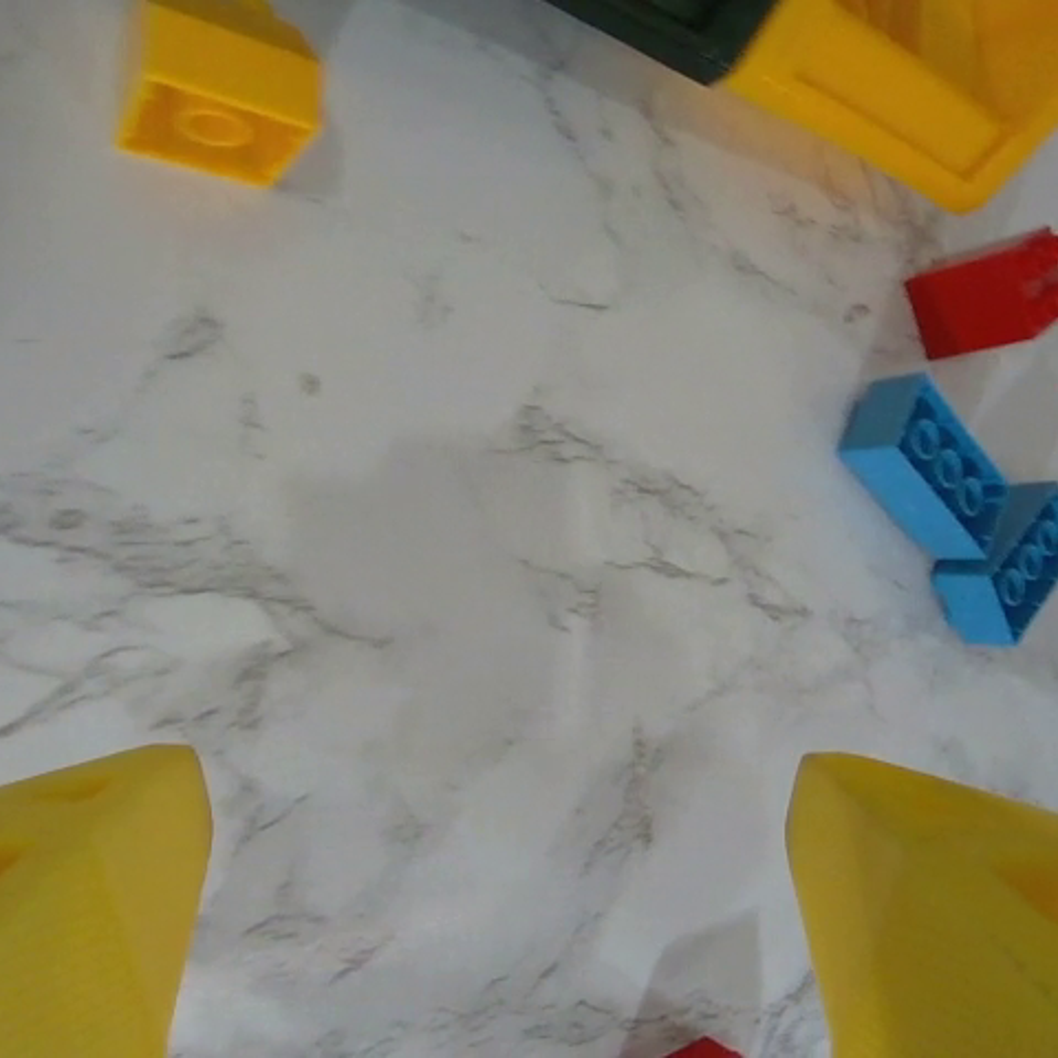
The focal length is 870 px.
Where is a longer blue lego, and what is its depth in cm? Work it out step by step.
Position in the image: (918, 457)
Edges: (866, 392), (987, 552)
Size in pixels = √((987 - 866)² + (552 - 392)²) = 201 px
Real size ≈ 7.0 cm
Distance from the camera = focal length × real size / size in pixels = 870 × 7.0 / 201 = 30.3 cm
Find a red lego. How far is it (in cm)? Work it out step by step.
Position in the image: (990, 294)
Edges: (979, 252), (1011, 342)
Size in pixels = √((1011 - 979)² + (342 - 252)²) = 96 px
Real size ≈ 3.2 cm
Distance from the camera = focal length × real size / size in pixels = 870 × 3.2 / 96 = 29.0 cm
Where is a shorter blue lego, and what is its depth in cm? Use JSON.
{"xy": [1012, 563], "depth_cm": 30.7}
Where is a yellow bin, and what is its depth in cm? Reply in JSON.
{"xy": [957, 91], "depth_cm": 25.1}
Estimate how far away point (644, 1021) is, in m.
0.23
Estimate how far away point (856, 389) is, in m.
0.29
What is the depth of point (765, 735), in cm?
26.5
